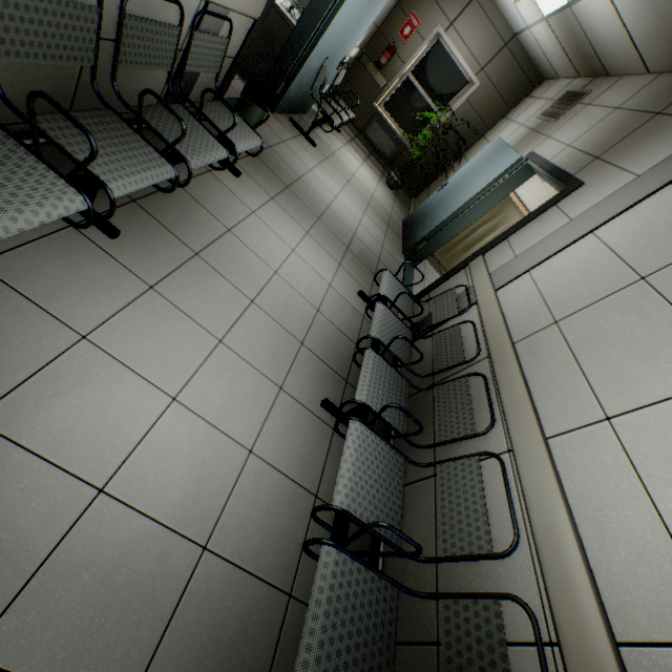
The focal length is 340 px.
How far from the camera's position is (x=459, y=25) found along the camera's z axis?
21.1 ft

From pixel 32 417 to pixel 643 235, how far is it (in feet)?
11.1

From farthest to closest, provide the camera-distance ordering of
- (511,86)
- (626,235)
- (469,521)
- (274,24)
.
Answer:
(511,86), (274,24), (626,235), (469,521)

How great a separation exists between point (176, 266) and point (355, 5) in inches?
172

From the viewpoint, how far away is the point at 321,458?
86.6 inches

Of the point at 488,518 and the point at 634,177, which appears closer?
the point at 488,518

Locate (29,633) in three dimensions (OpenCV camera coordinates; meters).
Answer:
(-0.95, 0.93, 1.04)

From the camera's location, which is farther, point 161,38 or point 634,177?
point 634,177

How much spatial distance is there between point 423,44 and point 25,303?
827 centimetres

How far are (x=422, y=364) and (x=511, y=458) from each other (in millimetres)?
1331

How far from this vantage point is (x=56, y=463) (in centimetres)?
129

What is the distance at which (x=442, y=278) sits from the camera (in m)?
3.91

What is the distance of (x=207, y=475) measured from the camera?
1.65m

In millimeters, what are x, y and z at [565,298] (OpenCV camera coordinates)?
(1563, -254, 2289)

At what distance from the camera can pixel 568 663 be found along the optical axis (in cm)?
111

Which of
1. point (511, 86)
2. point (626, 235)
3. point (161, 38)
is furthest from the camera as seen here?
point (511, 86)

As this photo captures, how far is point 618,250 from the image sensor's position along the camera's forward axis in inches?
87.4

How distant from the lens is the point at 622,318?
1867 mm

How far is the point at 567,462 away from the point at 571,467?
0.10 feet

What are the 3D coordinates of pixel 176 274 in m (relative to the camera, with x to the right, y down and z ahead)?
(-1.02, -0.40, 2.16)

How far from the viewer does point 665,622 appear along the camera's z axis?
1.05m

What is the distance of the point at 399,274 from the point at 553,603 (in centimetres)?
425

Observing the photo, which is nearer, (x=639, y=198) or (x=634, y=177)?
(x=639, y=198)
